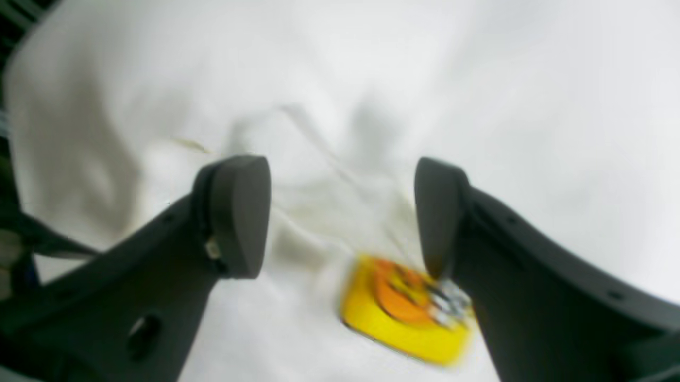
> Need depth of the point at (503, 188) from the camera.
0.194 m.
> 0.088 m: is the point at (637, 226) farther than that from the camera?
Yep.
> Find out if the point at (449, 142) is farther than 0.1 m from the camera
Yep.
